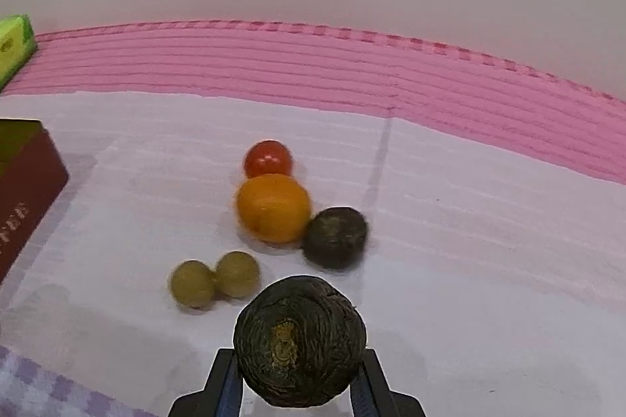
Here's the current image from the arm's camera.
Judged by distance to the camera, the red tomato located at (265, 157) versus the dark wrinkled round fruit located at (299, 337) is farther.
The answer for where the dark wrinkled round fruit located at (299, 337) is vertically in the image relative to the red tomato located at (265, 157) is down.
